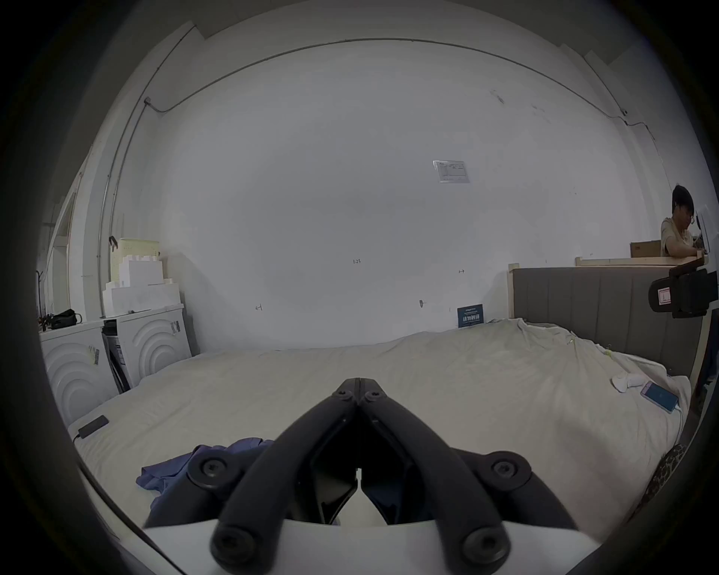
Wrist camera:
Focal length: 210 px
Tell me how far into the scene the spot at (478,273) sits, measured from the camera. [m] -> 1.180 metres.
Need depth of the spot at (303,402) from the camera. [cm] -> Maybe 58.4 centimetres.
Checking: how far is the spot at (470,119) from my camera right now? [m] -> 1.104 metres or so.
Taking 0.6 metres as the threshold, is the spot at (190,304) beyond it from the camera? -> Yes.
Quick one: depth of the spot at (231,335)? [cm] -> The depth is 125.5 centimetres.
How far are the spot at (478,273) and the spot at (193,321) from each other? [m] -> Just about 2.016 metres.
